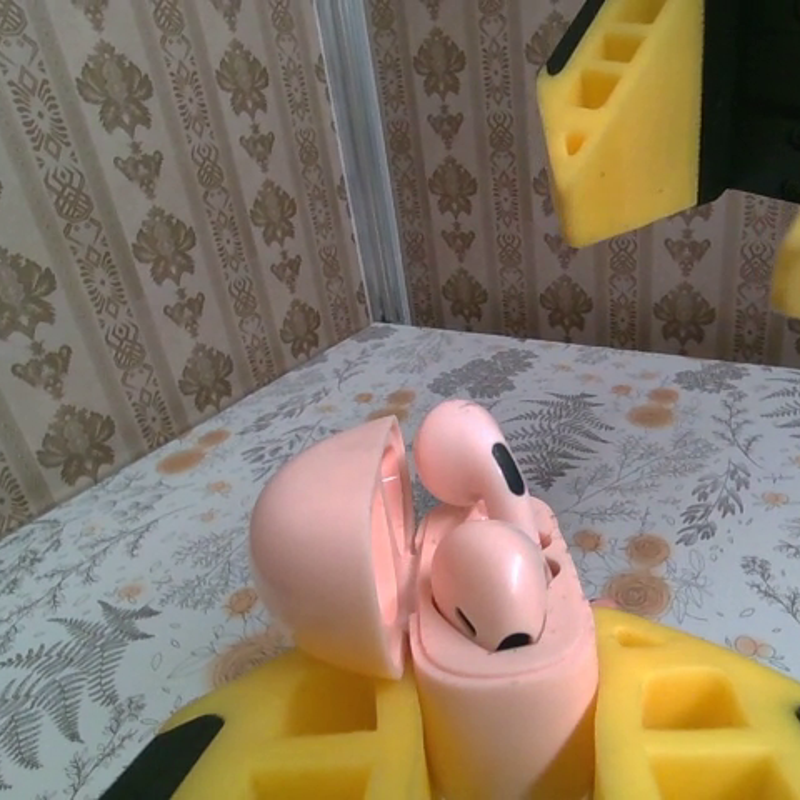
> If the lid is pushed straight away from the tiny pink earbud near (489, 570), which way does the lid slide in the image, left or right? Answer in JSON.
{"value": "left"}
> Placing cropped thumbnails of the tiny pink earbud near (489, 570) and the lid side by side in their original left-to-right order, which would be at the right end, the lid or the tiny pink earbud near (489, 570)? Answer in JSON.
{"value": "the tiny pink earbud"}
